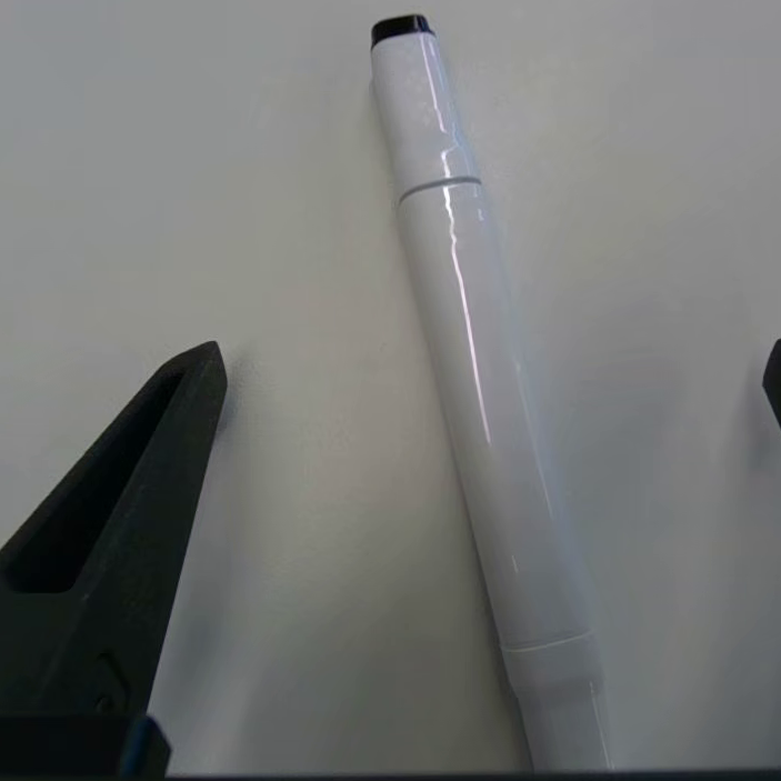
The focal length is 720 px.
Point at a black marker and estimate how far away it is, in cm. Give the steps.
Location: (473, 366)
Opposite edges: (441, 406), (525, 386)
Size in the image = √((525 − 441)² + (406 − 386)²) = 86 px
Physical size ≈ 1.5 cm
Depth = focal length × physical size ÷ size in the image = 720 × 1.5 ÷ 86 = 12.6 cm
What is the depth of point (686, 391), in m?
0.134
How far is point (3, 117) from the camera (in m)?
0.143
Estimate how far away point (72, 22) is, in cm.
14.7
